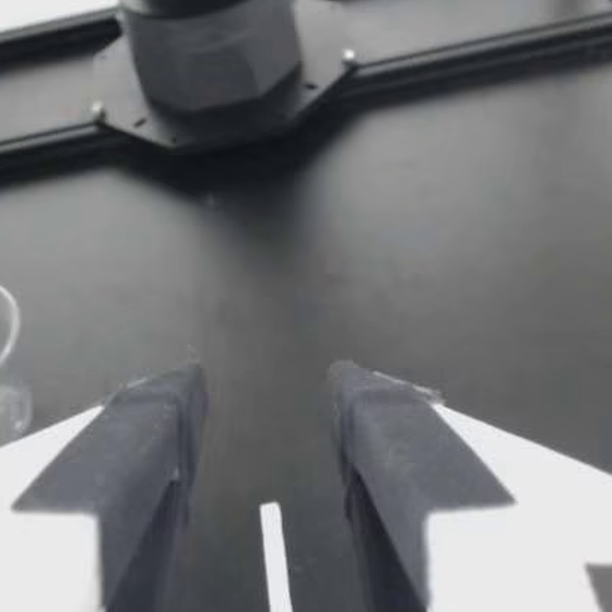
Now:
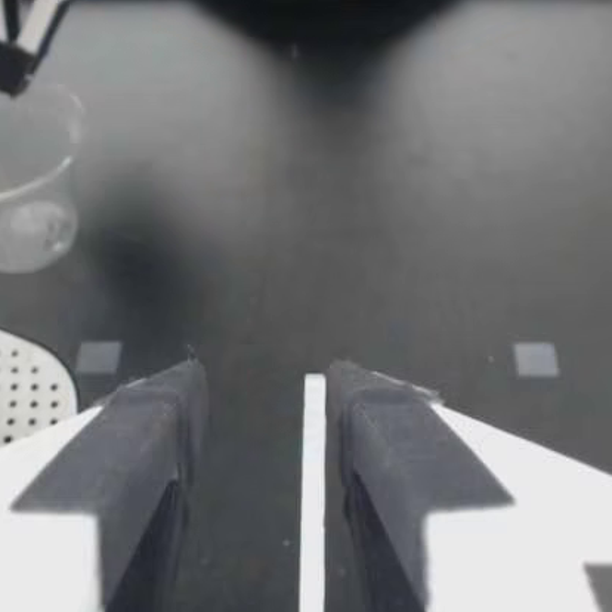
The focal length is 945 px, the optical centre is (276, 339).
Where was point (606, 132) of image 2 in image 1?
[511, 218]
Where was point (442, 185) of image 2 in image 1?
[367, 299]
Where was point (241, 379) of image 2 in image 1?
[205, 524]
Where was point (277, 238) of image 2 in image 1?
[220, 381]
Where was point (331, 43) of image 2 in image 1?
[246, 184]
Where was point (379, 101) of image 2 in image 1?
[297, 230]
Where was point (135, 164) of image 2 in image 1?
[80, 335]
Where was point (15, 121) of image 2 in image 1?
out of view
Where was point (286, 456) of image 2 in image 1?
[257, 592]
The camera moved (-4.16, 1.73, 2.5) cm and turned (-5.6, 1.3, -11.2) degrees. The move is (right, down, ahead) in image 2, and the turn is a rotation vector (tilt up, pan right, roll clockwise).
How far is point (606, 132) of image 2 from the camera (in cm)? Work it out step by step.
In image 1: (511, 218)
Lens distortion: small
Without the rotation = (511, 218) rotated by (5.6, -1.3, 11.2) degrees = (520, 171)
Shift in x = 520 − 606 = -86 px
Pixels from centre = 520 − 276 = 244 px
Depth = (focal length × move right − pixels from centre × move ahead) ÷ shift = (945 × (-4.16) − 244 × 2.5) ÷ (-86) = (-3931.2 − 610) ÷ (-86) = -4541.2 ÷ (-86) = 52.8 cm
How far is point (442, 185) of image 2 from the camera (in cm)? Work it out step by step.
In image 1: (367, 299)
Lens distortion: small
Without the rotation = (367, 299) rotated by (5.6, -1.3, 11.2) degrees = (361, 223)
Shift in x = 361 − 442 = -81 px
Pixels from centre = 361 − 276 = 85 px
Depth = (focal length × move right − pixels from centre × move ahead) ÷ shift = (945 × (-4.16) − 85 × 2.5) ÷ (-81) = (-3931.2 − 212.5) ÷ (-81) = -4143.7 ÷ (-81) = 51.2 cm
